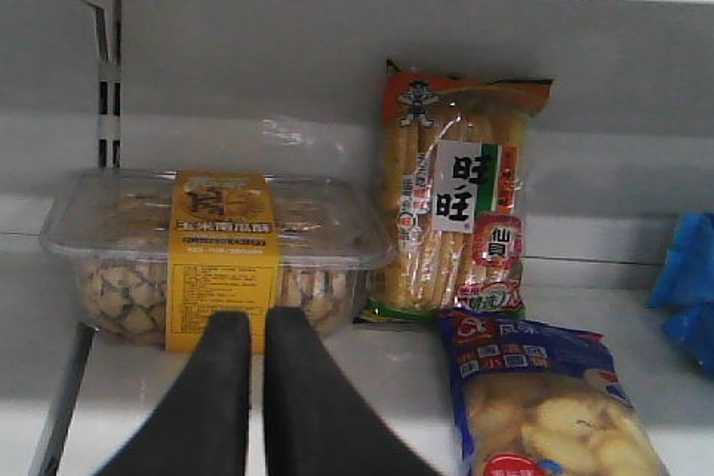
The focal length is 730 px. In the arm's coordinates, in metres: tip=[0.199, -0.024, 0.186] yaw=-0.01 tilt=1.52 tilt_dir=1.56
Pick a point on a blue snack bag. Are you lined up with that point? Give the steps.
Blue snack bag: pixel (557, 418)
Going straight down, the gripper lands at: (253, 362)
Error right in the picture ≈ 0.189 m
Error up in the picture ≈ 0.227 m, after correcting for the viewing angle (in raw pixels, the point is below the landing spot)
Picture right, in the arm's axes = (cos(yaw), sin(yaw)) = (cos(-0.01), sin(-0.01)) = (1.000, -0.010)
Picture up, in the arm's axes = (-sin(yaw), cos(yaw)) = (0.010, 1.000)
Move = error right × picture right + error up × picture up = 0.189 × (1.000, -0.010) + 0.227 × (0.010, 1.000) = (0.191, 0.225) m
Target = tip + move = (0.199, -0.024) + (0.191, 0.225) = (0.390, 0.201) m
Length of the move = √(0.191² + 0.225²) = 0.295 m
Lined up (within 0.02 m)? 0.295 ≥ 0.02, so no
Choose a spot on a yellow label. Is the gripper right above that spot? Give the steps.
Yellow label: pixel (219, 251)
Going straight down, the gripper lands at: (253, 362)
Error right in the picture ≈ -0.008 m
Error up in the picture ≈ 0.315 m
Picture right, in the arm's axes = (cos(yaw), sin(yaw)) = (cos(-0.01), sin(-0.01)) = (1.000, -0.010)
Picture up, in the arm's axes = (-sin(yaw), cos(yaw)) = (0.010, 1.000)
Move = error right × picture right + error up × picture up = -0.008 × (1.000, -0.010) + 0.315 × (0.010, 1.000) = (-0.005, 0.315) m
Target = tip + move = (0.199, -0.024) + (-0.005, 0.315) = (0.194, 0.291) m
Length of the move = √((-0.005)² + 0.315²) = 0.315 m
Lined up (within 0.02 m)? 0.315 ≥ 0.02, so no
